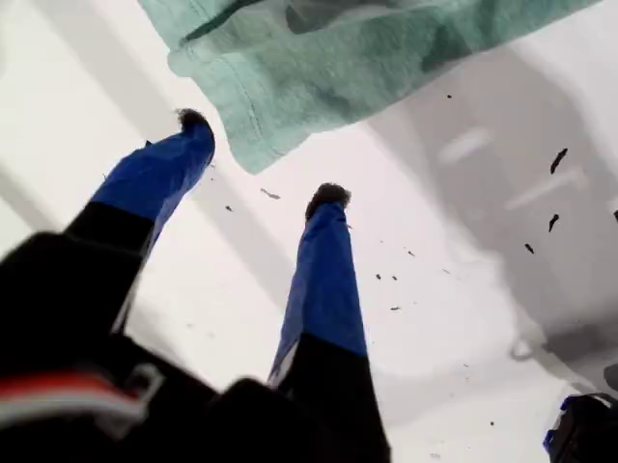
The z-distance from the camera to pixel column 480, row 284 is 23.5 cm.
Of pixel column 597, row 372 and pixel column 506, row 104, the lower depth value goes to pixel column 506, row 104.
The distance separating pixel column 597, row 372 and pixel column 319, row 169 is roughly 18.3 cm.
